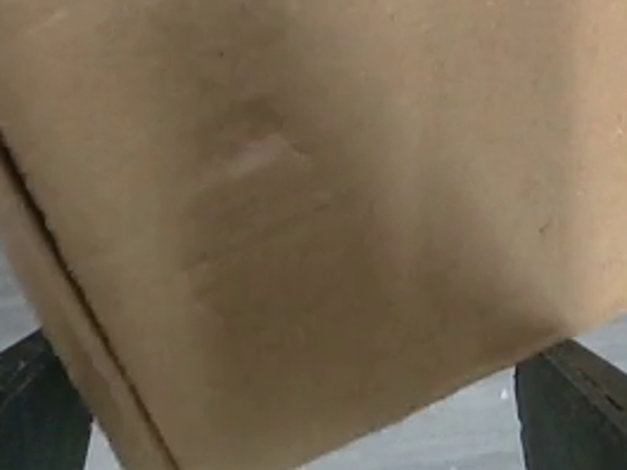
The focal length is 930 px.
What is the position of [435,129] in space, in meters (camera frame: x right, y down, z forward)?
(0.016, -0.014, 0.120)

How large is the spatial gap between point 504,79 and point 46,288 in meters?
0.064

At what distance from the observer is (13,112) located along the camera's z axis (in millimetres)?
108

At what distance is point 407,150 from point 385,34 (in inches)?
0.60

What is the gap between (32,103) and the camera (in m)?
0.108

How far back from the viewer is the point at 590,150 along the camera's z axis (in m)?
0.126

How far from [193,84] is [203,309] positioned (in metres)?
0.029

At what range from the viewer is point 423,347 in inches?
5.05

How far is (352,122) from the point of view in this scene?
0.117 m

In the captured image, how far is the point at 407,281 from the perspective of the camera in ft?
0.410

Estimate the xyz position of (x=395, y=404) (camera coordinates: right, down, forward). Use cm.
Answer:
(1.1, 2.4, 13.0)

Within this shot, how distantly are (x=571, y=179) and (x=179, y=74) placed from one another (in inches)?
2.16

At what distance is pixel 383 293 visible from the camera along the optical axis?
12.5 cm

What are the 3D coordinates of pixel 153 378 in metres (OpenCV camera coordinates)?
(-0.021, 0.019, 0.121)

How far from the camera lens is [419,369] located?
129mm

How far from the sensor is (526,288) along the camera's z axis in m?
0.130

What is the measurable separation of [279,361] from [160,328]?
17 mm

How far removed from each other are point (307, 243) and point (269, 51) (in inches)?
0.99
